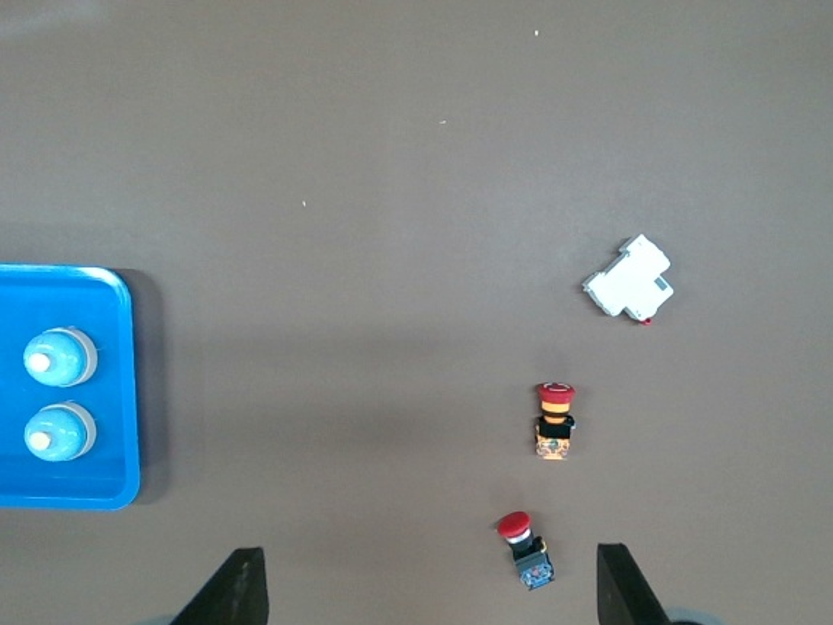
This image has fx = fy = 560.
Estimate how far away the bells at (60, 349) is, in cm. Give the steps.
Physical size: about 6.3 cm
Edges: (60, 327), (60, 387)
Size in pixels = 387 - 327 = 60 px
Depth = focal length * physical size / size in pixels = 560 * 6.3 / 60 = 58.8 cm
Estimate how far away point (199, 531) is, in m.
0.641
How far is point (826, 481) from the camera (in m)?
0.618
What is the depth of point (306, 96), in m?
0.575
